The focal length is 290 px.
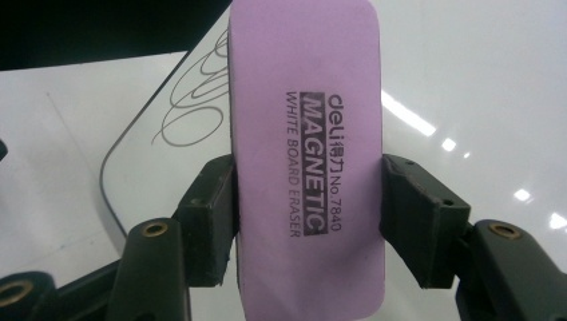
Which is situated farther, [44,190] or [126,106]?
[126,106]

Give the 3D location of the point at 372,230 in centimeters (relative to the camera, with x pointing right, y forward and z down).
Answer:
(2.9, 9.3, 2.3)

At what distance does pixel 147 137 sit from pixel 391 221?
203 millimetres

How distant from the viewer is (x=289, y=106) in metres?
0.086

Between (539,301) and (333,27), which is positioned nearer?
(539,301)

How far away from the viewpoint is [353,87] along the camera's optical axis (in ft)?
0.291

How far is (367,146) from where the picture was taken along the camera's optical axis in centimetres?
9.1

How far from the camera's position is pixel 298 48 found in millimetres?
86

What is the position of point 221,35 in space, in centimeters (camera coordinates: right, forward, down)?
(-4.7, 22.0, -9.5)

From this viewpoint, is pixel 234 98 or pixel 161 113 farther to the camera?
pixel 161 113

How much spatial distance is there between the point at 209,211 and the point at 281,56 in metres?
0.049

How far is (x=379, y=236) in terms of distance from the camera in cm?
9.4

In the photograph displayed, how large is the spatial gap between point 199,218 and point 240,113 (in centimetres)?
3.3

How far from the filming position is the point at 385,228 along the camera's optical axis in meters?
0.091

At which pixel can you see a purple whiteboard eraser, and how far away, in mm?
(306,157), 88 mm

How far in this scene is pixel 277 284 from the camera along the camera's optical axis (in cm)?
9.0

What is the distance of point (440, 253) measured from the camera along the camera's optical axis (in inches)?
2.80

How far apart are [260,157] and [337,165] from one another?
0.024 m
